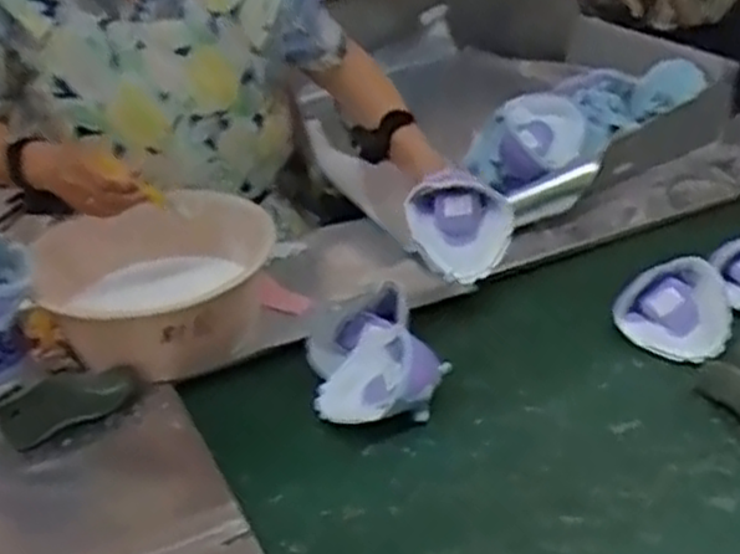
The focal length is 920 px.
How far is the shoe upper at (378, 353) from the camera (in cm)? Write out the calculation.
Endpoints: (309, 362), (450, 363)
Actual size ≈ 16.4 cm
Size in pixels = √((450 − 309)² + (363 − 362)²) = 141 px
Distance from the camera = focal length × actual size / size in pixels = 920 × 16.4 / 141 = 107.0 cm
